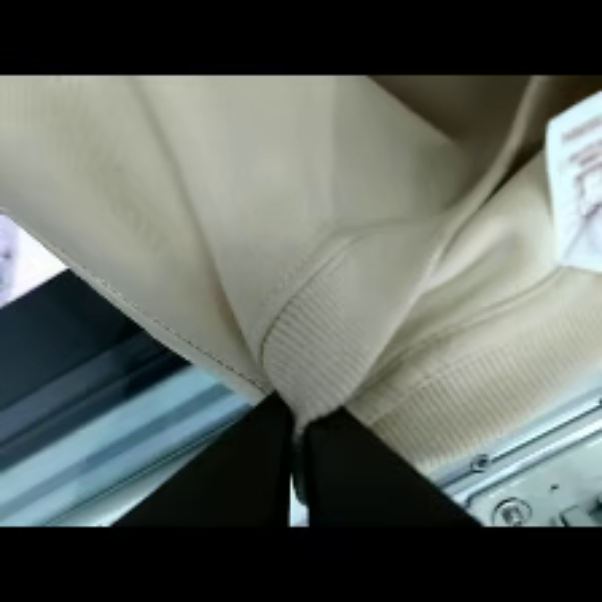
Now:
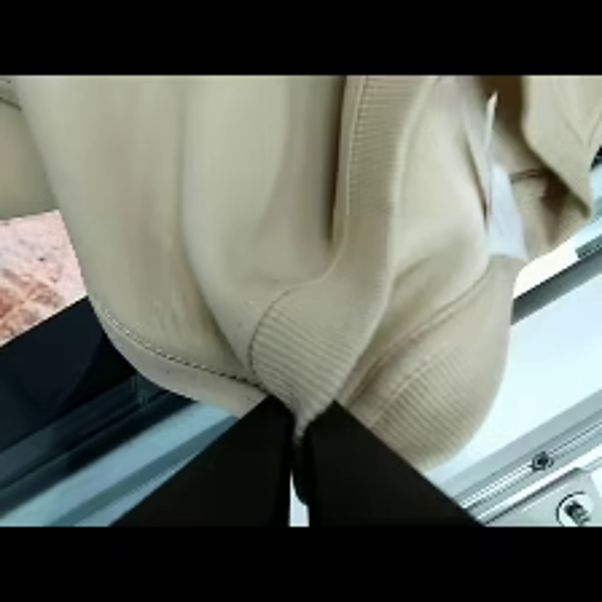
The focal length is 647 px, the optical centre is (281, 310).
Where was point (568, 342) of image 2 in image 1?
out of view
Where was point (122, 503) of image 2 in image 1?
[182, 428]
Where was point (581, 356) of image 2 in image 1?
out of view
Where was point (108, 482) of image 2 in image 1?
[168, 408]
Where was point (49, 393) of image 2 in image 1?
[108, 320]
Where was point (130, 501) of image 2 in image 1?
[189, 426]
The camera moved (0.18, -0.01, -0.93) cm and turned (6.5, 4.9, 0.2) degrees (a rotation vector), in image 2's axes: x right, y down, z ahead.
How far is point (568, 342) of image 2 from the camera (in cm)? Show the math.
Match in image 1: out of view, so can't triangulate
Estimated depth ≈ 29.0 cm
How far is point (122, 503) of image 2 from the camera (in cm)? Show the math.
Match in image 1: (182, 428)
Lens distortion: small
With the camera's turn undone = (182, 428) rotated by (-6.5, -4.9, -0.2) degrees = (121, 509)
Shift in y = 509 − 503 = 6 px, too small to triangulate
Estimated depth ≈ 28.7 cm
